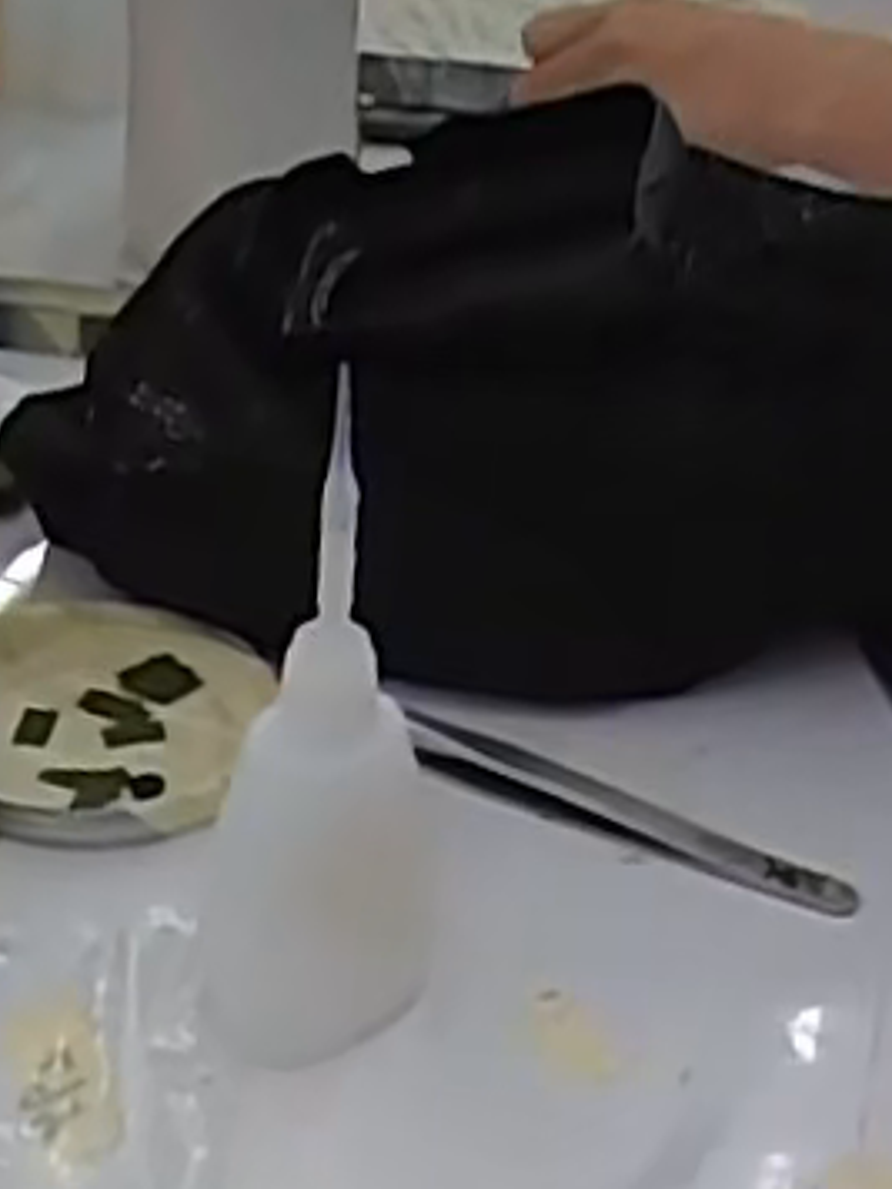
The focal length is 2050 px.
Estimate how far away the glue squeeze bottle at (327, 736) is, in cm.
35.6
